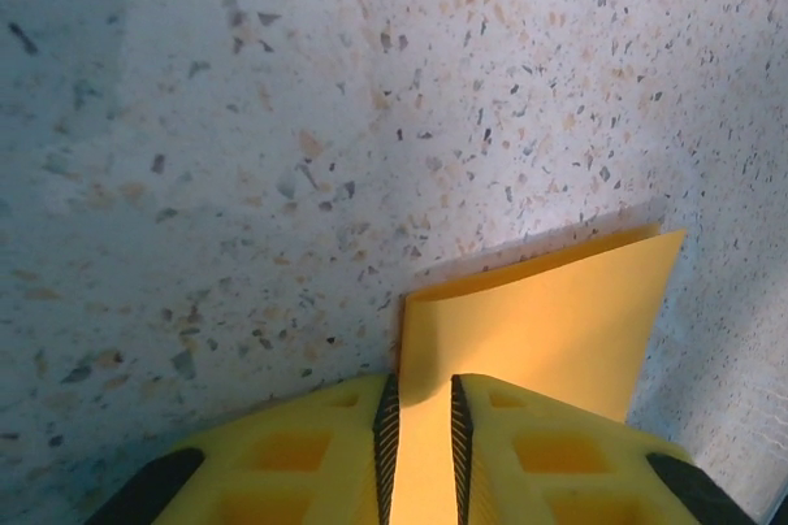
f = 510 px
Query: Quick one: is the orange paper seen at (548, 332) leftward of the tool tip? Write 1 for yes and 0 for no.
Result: 0
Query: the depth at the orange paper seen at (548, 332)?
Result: Looks like 0.123 meters.
